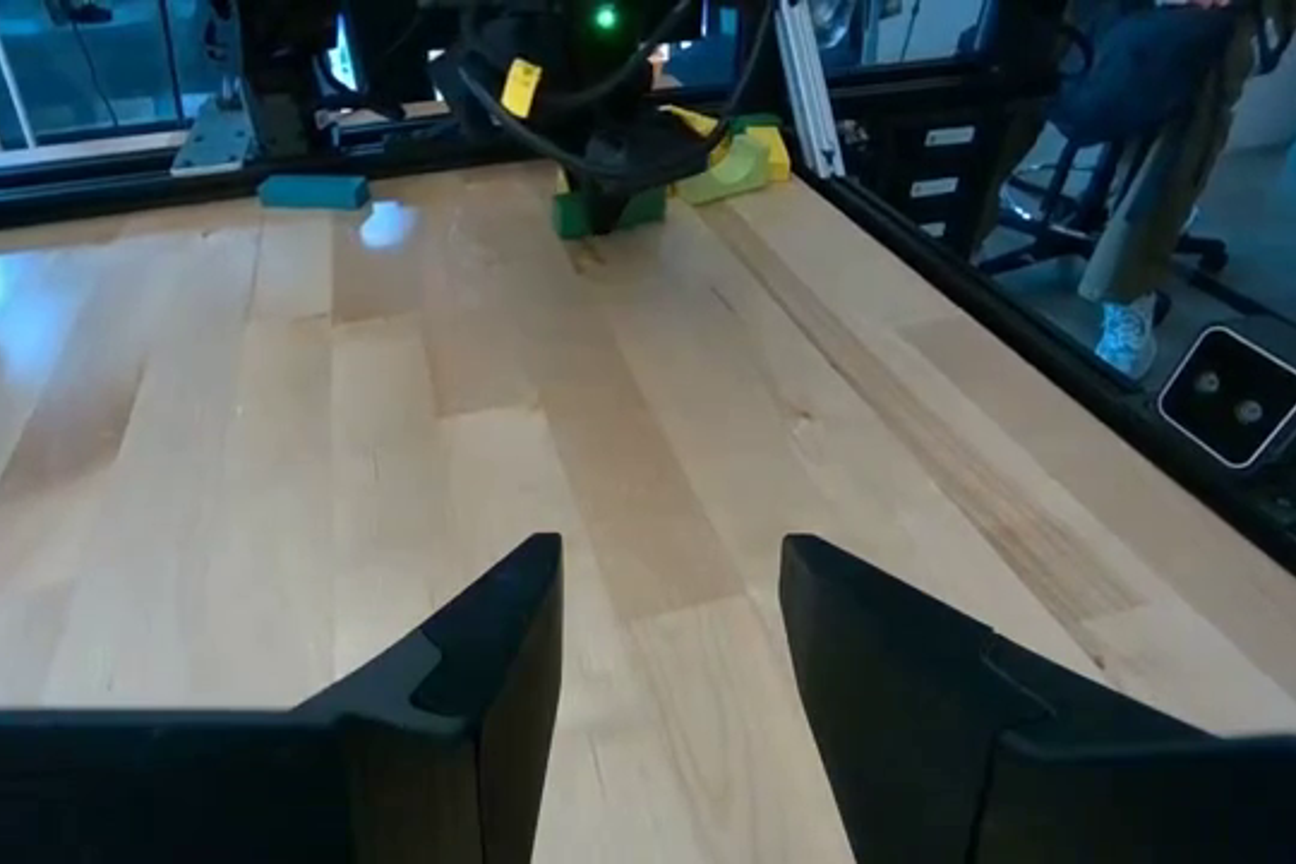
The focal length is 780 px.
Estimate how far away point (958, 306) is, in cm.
42.7
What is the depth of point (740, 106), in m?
0.623
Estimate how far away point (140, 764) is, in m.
0.035
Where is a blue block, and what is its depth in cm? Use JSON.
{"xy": [291, 190], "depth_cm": 53.6}
